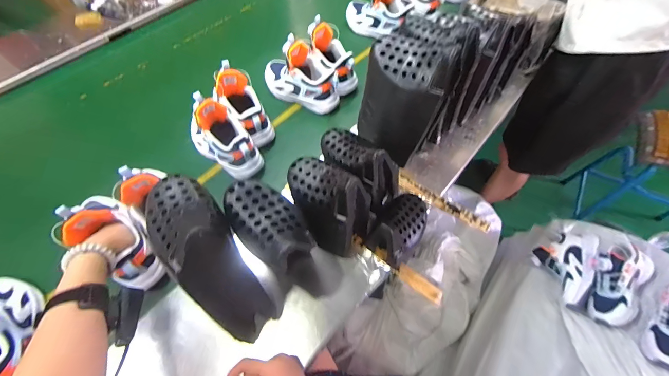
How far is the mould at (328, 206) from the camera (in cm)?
45.7
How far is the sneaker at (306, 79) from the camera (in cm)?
70.2
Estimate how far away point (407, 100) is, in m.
0.47
